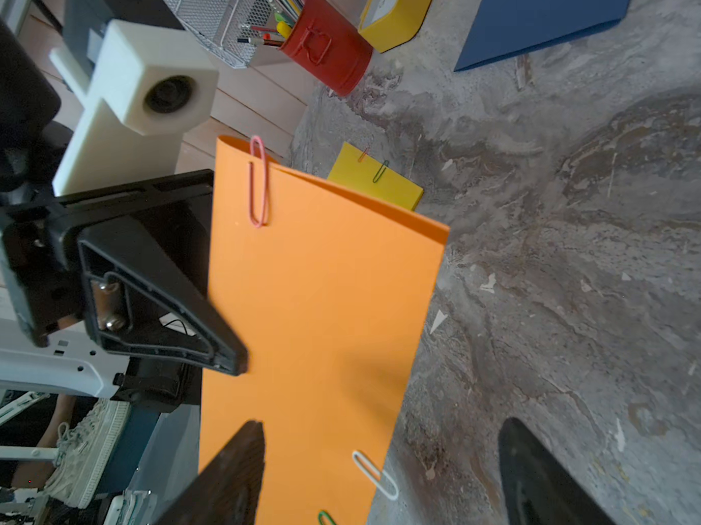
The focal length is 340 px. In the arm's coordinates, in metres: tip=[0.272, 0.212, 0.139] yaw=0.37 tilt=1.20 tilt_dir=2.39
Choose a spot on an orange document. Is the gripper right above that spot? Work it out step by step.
Orange document: pixel (317, 314)
Where the gripper would land: (580, 452)
Gap right in the picture ≈ -0.020 m
Gap up in the picture ≈ 0.037 m
Picture right, in the arm's axes = (cos(yaw), sin(yaw)) = (cos(0.37), sin(0.37)) = (0.932, 0.362)
Picture up, in the arm's axes = (-sin(yaw), cos(yaw)) = (-0.362, 0.932)
Move = gap right × picture right + gap up × picture up = -0.020 × (0.932, 0.362) + 0.037 × (-0.362, 0.932) = (-0.032, 0.027) m
New position = tip + move = (0.272, 0.212) + (-0.032, 0.027) = (0.240, 0.239) m
Length of the move = √((-0.032)² + 0.027²) = 0.042 m
Lined up (within 0.02 m)? 0.042 ≥ 0.02, so no
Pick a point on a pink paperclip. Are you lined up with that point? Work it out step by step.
Pink paperclip: pixel (259, 184)
Where the gripper would land: (580, 452)
Gap right in the picture ≈ -0.016 m
Gap up in the picture ≈ 0.070 m
Picture right, in the arm's axes = (cos(yaw), sin(yaw)) = (cos(0.37), sin(0.37)) = (0.932, 0.362)
Picture up, in the arm's axes = (-sin(yaw), cos(yaw)) = (-0.362, 0.932)
Move = gap right × picture right + gap up × picture up = -0.016 × (0.932, 0.362) + 0.070 × (-0.362, 0.932) = (-0.040, 0.059) m
New position = tip + move = (0.272, 0.212) + (-0.040, 0.059) = (0.232, 0.271) m
Length of the move = √((-0.040)² + 0.059²) = 0.071 m
Lined up (within 0.02 m)? 0.071 ≥ 0.02, so no
